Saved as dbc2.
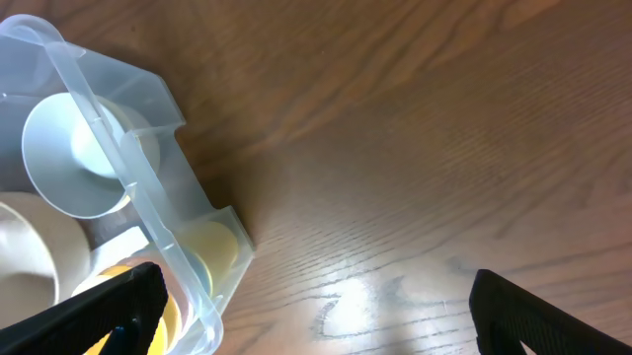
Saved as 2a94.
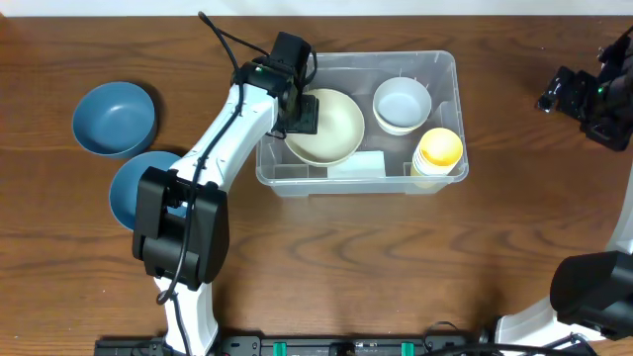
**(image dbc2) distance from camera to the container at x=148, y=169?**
It's about 0.231 metres away.

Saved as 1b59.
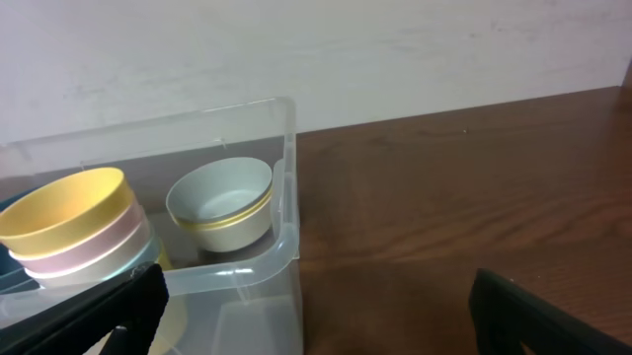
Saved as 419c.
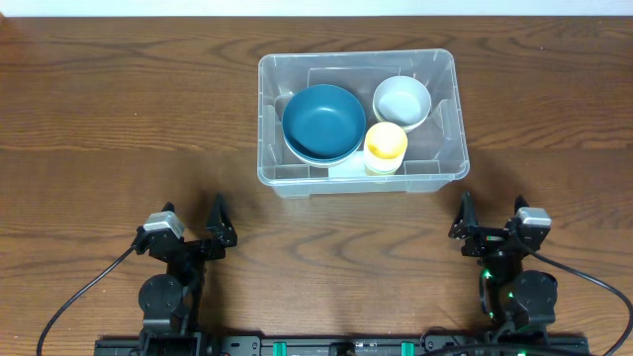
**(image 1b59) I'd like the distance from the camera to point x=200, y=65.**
The depth is 0.540 metres.

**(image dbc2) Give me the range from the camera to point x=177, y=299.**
Roughly 0.220 metres from the viewpoint.

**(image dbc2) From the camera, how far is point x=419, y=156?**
I'd say 0.312 metres.

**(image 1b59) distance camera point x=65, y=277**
That's 0.196 metres.

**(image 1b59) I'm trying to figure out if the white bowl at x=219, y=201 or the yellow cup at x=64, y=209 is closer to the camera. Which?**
The yellow cup is nearer the lens.

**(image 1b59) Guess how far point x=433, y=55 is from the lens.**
It's roughly 0.552 metres from the lens.

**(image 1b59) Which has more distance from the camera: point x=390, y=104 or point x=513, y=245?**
I think point x=390, y=104.

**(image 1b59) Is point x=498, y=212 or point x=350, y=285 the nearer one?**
Looks like point x=350, y=285.

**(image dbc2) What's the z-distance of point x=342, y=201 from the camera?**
Its depth is about 0.334 metres.

